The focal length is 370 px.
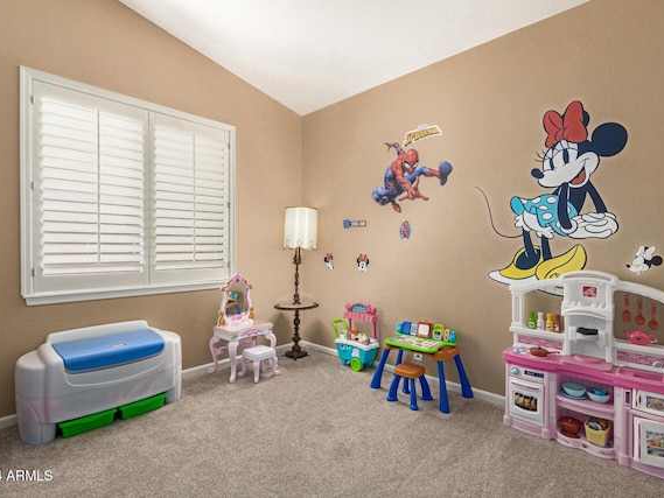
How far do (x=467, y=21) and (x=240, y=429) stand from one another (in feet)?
10.3

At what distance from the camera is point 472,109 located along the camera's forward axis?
2849 mm

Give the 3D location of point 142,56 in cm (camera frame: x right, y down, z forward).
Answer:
(-156, -159, 311)

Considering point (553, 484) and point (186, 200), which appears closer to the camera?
point (553, 484)

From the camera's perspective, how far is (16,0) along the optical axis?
8.38 ft

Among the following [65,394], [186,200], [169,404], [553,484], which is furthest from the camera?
[186,200]

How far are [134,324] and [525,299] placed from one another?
2.99 meters

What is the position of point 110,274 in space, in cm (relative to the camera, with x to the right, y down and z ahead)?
(-172, 20, 293)

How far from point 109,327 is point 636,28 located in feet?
13.3

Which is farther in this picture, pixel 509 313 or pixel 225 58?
pixel 225 58

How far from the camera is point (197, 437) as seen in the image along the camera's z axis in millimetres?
2308

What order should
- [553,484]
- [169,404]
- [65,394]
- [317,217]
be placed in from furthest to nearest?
[317,217], [169,404], [65,394], [553,484]

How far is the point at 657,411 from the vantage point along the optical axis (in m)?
1.88

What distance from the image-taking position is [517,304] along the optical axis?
2486mm

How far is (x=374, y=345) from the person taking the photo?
3.43 m

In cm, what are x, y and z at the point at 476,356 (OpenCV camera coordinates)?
(112, 83, 283)

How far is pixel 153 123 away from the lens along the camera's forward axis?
3.15 m

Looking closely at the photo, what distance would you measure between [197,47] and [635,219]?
3665mm

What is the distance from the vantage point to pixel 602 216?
228 cm

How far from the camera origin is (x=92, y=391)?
7.96 ft

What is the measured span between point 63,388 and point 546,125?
11.7 feet

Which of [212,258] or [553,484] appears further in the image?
[212,258]

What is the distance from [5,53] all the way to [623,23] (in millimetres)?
3926
